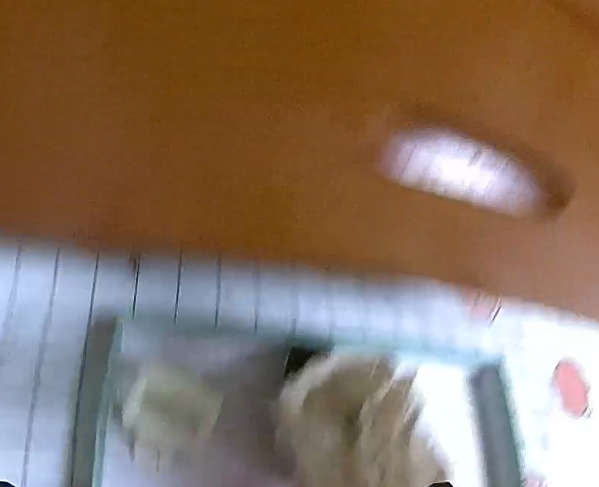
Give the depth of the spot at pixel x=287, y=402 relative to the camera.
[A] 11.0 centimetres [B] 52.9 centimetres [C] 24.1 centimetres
[C] 24.1 centimetres

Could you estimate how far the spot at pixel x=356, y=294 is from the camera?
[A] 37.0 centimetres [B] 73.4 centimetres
[A] 37.0 centimetres

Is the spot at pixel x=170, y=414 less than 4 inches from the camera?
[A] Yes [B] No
[B] No

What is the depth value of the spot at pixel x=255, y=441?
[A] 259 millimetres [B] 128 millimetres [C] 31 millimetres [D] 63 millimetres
[A] 259 millimetres

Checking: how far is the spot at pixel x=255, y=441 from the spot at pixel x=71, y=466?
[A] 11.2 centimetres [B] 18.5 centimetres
[A] 11.2 centimetres

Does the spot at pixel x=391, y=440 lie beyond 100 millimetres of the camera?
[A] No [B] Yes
[B] Yes

